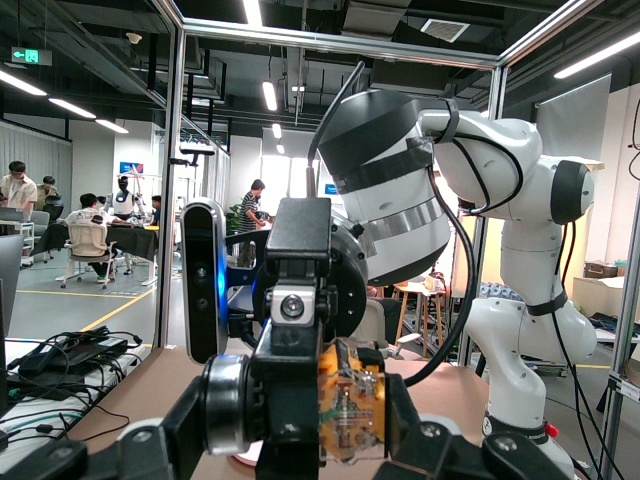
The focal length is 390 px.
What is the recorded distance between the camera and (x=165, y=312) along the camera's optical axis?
1403 mm

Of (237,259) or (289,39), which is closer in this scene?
(237,259)

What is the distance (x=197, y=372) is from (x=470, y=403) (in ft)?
2.894

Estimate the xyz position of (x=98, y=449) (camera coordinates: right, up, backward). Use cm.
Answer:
(-49.3, -45.0, -84.2)

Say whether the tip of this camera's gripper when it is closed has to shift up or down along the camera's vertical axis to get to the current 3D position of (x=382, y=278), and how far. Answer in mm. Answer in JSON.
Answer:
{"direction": "up", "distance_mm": 30}

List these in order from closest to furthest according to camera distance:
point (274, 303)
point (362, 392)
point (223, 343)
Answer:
1. point (362, 392)
2. point (274, 303)
3. point (223, 343)

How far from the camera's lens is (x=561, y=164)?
22.01 inches

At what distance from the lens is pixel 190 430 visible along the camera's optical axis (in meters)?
0.129

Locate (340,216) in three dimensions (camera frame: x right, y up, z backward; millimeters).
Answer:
(15, 25, -344)

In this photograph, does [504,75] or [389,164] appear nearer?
[389,164]

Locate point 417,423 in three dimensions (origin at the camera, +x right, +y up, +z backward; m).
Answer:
(0.029, -0.054, -0.117)

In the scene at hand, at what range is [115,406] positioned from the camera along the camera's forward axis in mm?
1021

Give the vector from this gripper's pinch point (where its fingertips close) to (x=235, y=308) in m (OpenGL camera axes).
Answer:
(-0.045, 0.022, -0.082)

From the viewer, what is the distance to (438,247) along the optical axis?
14.37 inches

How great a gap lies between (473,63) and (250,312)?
5.140ft

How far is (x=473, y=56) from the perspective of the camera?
147.1 centimetres

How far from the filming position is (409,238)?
358 millimetres

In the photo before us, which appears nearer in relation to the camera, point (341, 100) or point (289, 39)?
point (341, 100)

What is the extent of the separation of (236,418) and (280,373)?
21 millimetres

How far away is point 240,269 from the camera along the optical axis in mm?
253

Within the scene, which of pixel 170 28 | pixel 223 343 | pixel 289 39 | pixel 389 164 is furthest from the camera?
pixel 289 39

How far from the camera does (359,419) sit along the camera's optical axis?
13.6cm

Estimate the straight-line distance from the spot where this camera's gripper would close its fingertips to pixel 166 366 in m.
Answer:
1.292

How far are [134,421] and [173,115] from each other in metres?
0.986

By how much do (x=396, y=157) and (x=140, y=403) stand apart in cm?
102.7

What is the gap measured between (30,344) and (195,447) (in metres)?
1.510

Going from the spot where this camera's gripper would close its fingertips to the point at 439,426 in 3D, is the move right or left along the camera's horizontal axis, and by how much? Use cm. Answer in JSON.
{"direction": "right", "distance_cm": 4.4}
